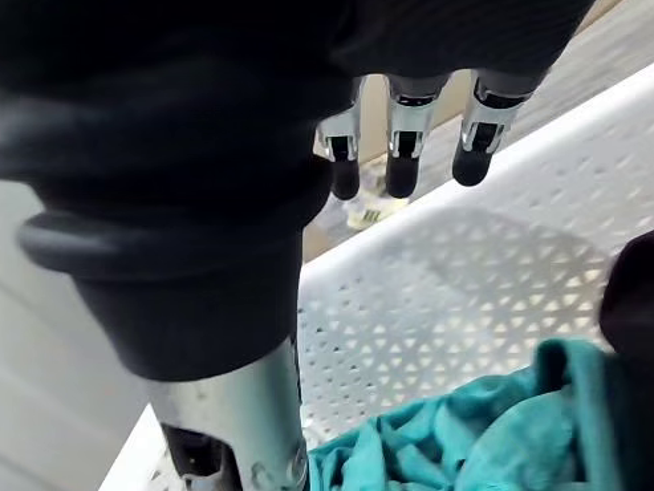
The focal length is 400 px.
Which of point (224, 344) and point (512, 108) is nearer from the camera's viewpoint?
point (224, 344)

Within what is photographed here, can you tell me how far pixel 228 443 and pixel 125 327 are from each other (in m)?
0.027

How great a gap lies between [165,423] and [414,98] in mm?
120

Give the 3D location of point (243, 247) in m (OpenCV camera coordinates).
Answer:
(-0.011, 0.000, 0.055)

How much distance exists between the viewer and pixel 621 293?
14.9cm

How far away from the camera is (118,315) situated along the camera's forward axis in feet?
0.190

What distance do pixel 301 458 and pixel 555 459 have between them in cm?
11.1

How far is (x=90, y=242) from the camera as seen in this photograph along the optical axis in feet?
0.166

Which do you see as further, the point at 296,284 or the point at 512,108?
the point at 512,108

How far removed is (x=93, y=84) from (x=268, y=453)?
0.064 m

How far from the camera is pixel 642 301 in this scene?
139 mm

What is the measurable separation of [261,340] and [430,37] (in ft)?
0.172

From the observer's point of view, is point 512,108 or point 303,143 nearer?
point 303,143

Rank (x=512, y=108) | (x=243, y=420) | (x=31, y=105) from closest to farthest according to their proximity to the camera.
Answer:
(x=31, y=105)
(x=243, y=420)
(x=512, y=108)

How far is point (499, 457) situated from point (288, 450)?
0.106 meters

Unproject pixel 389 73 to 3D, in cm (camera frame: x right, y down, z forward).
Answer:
(1.0, -2.8, 6.5)

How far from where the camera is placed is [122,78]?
44 millimetres

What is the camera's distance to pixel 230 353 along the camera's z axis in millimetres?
62

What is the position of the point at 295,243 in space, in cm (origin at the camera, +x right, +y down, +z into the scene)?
(-0.5, 0.0, 6.5)

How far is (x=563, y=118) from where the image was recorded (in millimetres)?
147

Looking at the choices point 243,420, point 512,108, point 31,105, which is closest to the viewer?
point 31,105

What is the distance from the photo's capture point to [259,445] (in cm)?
7.1

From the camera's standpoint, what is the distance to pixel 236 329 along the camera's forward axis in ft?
0.201
